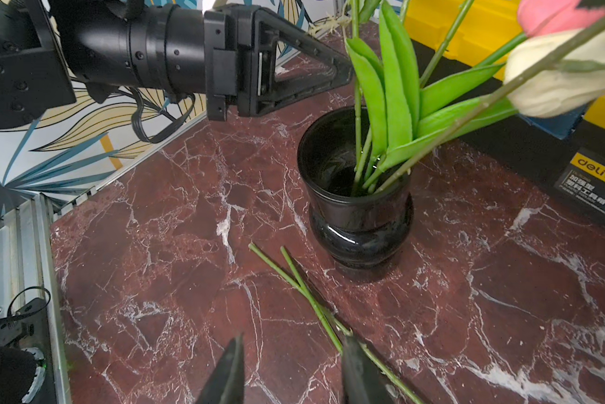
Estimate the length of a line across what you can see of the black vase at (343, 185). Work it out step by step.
True span: about 13.8 cm
Edges: (303, 136), (397, 251)
Span in pixels = sqrt((397 - 303)^2 + (251 - 136)^2) = 149 px
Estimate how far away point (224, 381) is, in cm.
7.4
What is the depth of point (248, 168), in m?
0.504
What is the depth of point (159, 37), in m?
0.209
